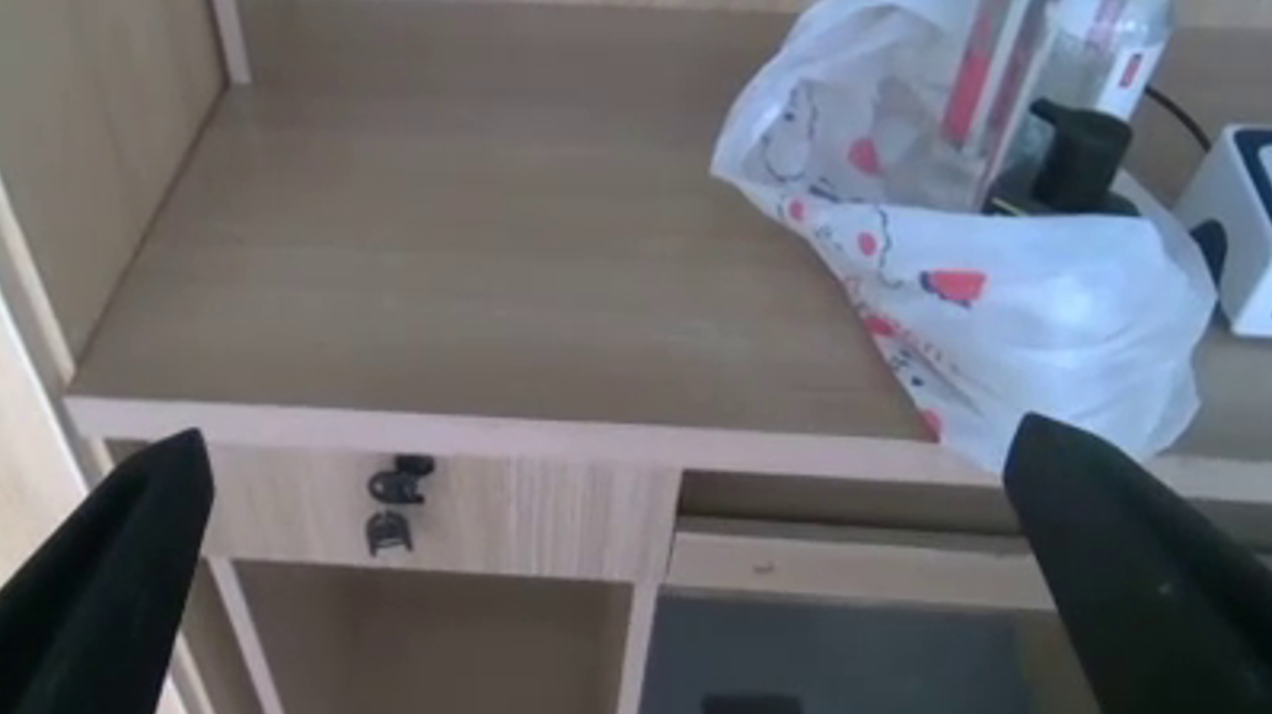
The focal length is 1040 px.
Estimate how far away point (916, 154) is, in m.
0.608
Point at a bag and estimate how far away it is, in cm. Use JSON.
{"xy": [1034, 313], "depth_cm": 45.2}
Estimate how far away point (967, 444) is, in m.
0.497
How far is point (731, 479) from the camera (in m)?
0.599
